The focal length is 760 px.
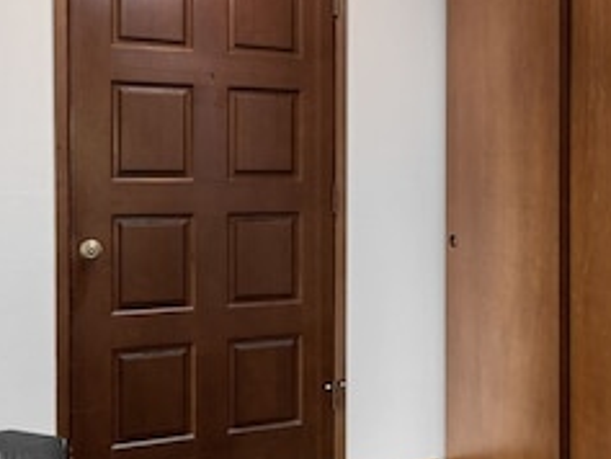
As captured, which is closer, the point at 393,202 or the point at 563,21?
the point at 563,21

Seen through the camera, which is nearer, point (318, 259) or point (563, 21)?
point (563, 21)

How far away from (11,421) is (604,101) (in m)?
2.04

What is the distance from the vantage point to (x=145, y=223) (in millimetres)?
2642

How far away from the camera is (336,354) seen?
2871 mm

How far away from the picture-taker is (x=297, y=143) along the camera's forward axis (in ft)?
9.12

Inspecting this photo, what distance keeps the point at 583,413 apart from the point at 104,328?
154cm

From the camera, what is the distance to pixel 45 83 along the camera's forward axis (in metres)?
2.49

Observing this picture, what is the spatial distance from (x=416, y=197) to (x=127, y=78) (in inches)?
44.2

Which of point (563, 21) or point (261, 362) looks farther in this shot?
point (261, 362)

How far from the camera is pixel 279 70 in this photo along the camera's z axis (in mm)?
2727

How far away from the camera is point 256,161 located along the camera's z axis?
108 inches

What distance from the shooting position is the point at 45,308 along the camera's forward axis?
2.55 meters

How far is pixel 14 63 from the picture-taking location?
8.07 ft

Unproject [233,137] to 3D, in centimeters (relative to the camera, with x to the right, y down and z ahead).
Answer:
(-24, -33, 270)

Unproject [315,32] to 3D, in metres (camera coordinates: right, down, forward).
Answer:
(0.05, -0.73, 2.74)

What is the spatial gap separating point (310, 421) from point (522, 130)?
132cm

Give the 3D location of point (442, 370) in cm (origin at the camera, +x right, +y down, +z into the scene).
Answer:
(55, 54, 298)

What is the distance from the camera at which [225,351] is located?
2.77 metres

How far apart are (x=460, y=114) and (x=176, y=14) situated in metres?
1.07

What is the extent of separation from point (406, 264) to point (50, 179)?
128 centimetres
